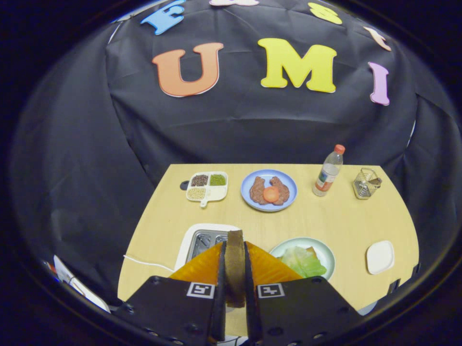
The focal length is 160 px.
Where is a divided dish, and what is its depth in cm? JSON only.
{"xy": [207, 186], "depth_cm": 59.0}
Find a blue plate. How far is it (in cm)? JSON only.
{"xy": [268, 175], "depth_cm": 62.7}
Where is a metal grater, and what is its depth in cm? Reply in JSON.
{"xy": [365, 183], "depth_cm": 45.4}
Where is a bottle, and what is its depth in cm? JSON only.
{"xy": [328, 171], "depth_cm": 45.2}
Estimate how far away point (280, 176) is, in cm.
61.2
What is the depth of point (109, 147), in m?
0.56
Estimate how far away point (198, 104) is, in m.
0.62
